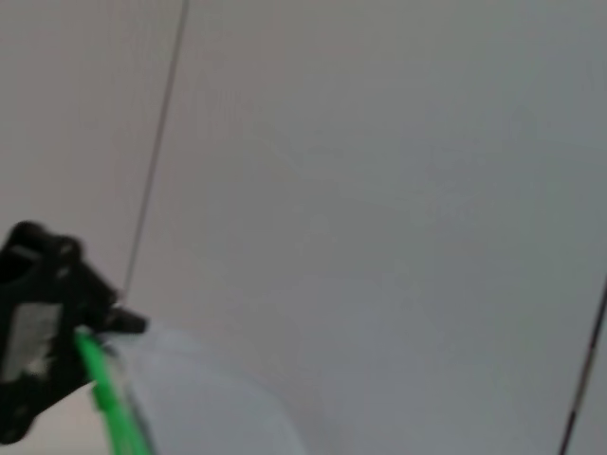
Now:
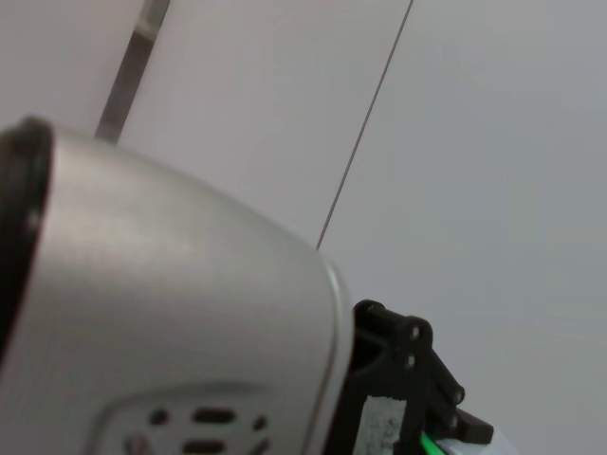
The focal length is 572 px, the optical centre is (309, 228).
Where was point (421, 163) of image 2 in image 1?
[259, 49]
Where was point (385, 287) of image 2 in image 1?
[238, 183]
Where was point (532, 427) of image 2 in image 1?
[384, 293]
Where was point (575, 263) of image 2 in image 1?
[411, 134]
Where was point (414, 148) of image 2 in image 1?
[251, 33]
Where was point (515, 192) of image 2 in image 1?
[352, 70]
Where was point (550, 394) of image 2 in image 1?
[398, 261]
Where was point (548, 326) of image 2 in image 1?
[392, 198]
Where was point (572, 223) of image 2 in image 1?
[406, 95]
